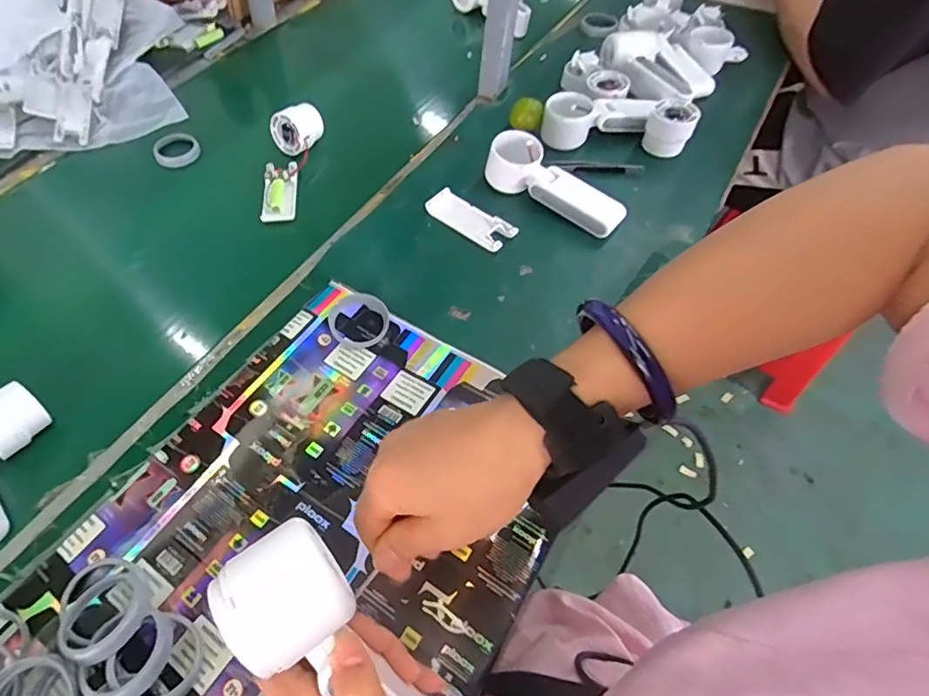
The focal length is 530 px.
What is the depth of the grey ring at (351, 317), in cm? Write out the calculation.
Opposite edges: (326, 320), (390, 320)
True size ≈ 6.4 cm
Apparent size = 390 - 326 = 64 px
Depth = focal length × true size / apparent size = 530 × 6.4 / 64 = 53.0 cm
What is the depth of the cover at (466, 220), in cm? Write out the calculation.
Opposite edges: (427, 200), (502, 245)
True size ≈ 10.0 cm
Apparent size = √((502 - 427)² + (245 - 200)²) = 87 px
Depth = focal length × true size / apparent size = 530 × 10.0 / 87 = 60.9 cm
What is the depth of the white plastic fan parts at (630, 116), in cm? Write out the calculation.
Opposite edges: (542, 120), (694, 131)
True size ≈ 19.0 cm
Apparent size = √((694 - 542)² + (131 - 120)²) = 152 px
Depth = focal length × true size / apparent size = 530 × 19.0 / 152 = 66.2 cm
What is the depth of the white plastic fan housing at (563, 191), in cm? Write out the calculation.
Opposite edges: (489, 150), (627, 214)
True size ≈ 17.1 cm
Apparent size = √((627 - 489)² + (214 - 150)²) = 152 px
Depth = focal length × true size / apparent size = 530 × 17.1 / 152 = 59.6 cm
